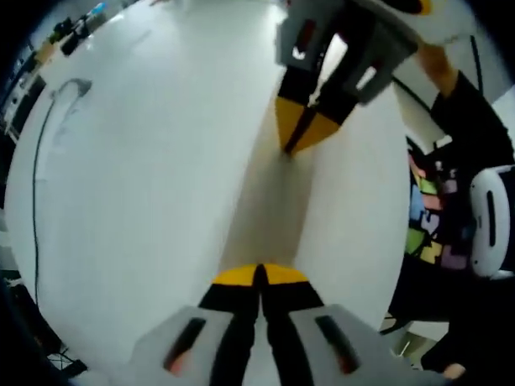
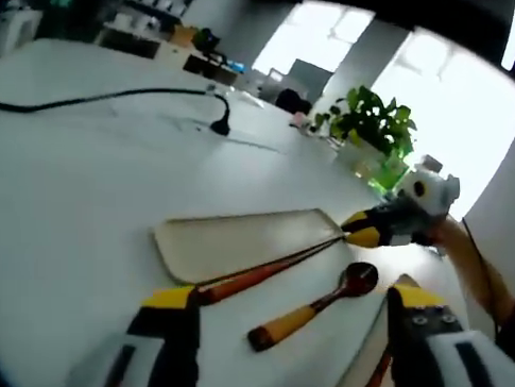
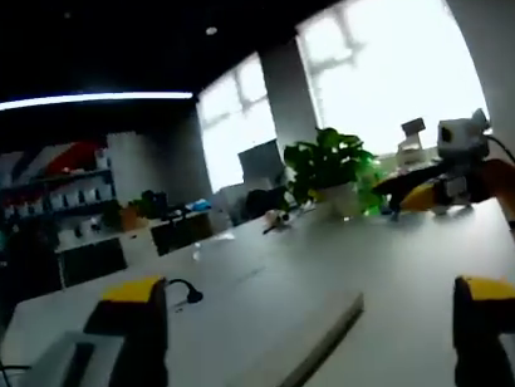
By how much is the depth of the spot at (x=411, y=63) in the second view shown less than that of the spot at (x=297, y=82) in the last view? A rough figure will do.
990mm
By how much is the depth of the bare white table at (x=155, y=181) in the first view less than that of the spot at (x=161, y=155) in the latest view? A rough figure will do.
5175mm
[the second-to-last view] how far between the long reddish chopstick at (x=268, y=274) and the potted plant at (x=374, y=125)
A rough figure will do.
837mm
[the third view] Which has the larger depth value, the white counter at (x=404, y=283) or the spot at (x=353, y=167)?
the spot at (x=353, y=167)
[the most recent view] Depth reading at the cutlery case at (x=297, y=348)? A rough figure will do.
265mm
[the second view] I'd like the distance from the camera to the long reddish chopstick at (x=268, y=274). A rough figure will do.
166mm
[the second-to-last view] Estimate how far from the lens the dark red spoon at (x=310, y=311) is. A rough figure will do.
142mm
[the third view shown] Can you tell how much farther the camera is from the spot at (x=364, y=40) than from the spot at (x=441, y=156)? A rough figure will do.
1845mm
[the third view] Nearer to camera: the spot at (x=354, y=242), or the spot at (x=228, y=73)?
the spot at (x=354, y=242)
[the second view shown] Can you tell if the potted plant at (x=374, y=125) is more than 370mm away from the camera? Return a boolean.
true
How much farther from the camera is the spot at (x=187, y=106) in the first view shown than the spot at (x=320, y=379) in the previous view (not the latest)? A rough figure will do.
73mm
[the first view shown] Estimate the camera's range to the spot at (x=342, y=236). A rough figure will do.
162mm
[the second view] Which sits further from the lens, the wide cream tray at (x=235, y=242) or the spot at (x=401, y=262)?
the spot at (x=401, y=262)
